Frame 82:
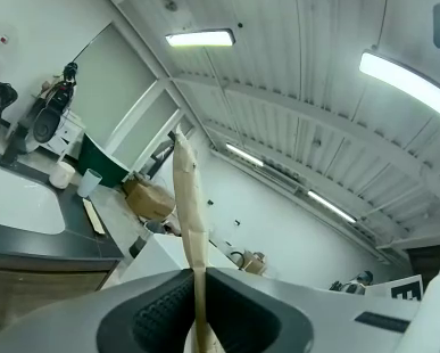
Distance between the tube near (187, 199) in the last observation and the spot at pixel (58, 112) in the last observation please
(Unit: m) around 2.63 metres
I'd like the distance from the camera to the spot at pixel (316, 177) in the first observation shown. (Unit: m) around 3.52 metres
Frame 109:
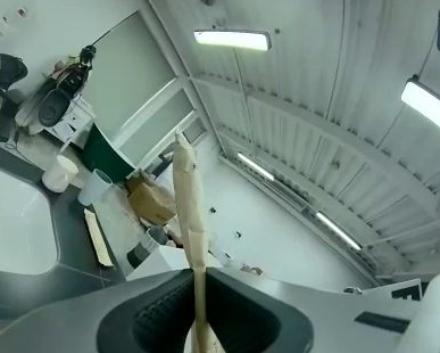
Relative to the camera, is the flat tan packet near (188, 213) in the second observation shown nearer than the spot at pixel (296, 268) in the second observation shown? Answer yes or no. yes
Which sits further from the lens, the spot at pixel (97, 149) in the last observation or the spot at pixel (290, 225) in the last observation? the spot at pixel (290, 225) in the last observation
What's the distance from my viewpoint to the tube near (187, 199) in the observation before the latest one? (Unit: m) around 0.11 metres
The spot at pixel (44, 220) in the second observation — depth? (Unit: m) around 0.30 metres
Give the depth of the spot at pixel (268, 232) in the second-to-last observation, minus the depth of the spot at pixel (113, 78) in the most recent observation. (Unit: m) 2.32 metres
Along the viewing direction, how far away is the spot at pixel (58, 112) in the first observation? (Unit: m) around 1.57 metres
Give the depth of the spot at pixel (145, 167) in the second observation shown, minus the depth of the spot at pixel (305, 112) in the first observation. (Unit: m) 1.87 metres
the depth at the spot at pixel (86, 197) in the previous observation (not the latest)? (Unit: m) around 0.67 metres
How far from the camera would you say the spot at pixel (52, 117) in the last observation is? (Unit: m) around 1.40 metres
